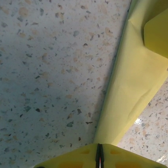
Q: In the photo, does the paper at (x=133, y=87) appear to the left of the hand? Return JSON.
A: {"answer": false}
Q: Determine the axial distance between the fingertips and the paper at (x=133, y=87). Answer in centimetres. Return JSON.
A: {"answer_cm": 2.6}
